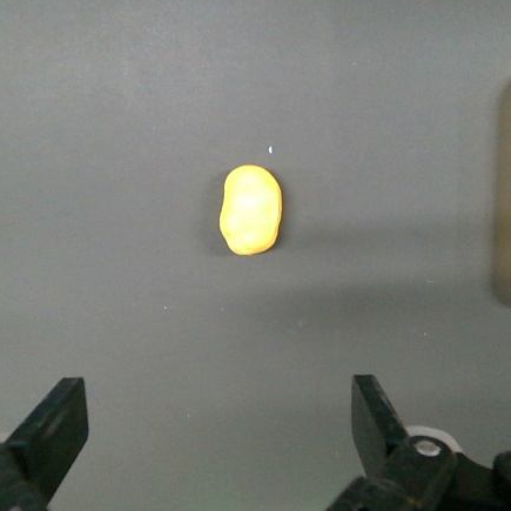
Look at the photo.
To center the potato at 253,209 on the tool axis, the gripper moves 0.01 m to the right and 0.06 m up.
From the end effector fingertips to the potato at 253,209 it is 0.30 m.
